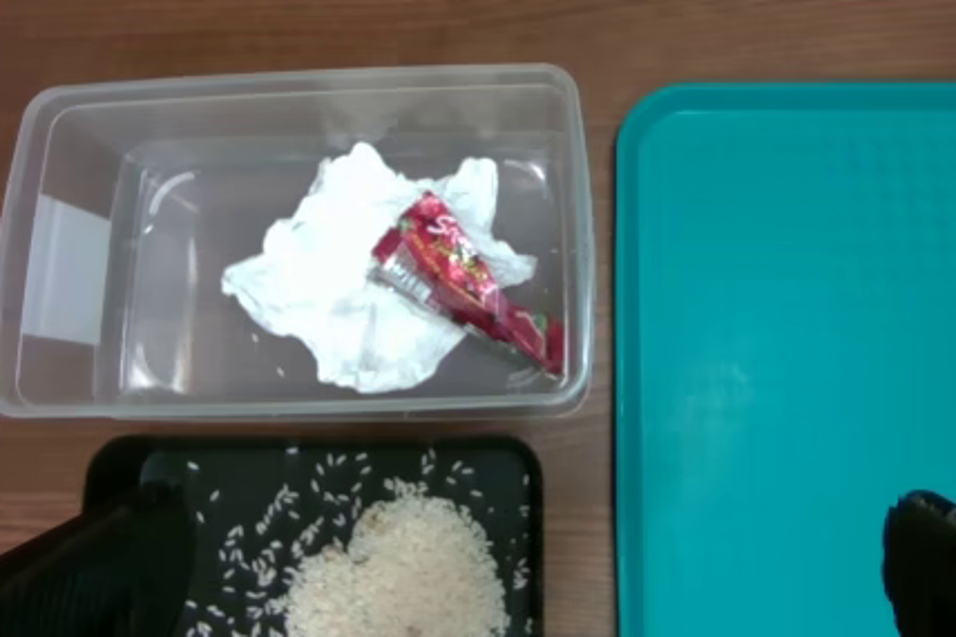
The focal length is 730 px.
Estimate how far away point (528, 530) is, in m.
0.44
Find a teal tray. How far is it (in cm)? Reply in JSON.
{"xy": [820, 392], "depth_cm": 45.4}
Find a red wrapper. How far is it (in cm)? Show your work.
Position in the image: (434, 269)
Endpoints: (396, 225), (532, 361)
Size in pixels = sqrt((532 - 396)^2 + (361 - 225)^2) = 192 px
Real size: about 11.7 cm
Distance = focal length * real size / size in pixels = 730 * 11.7 / 192 = 44.5 cm
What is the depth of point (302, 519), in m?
0.45
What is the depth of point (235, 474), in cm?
45.6
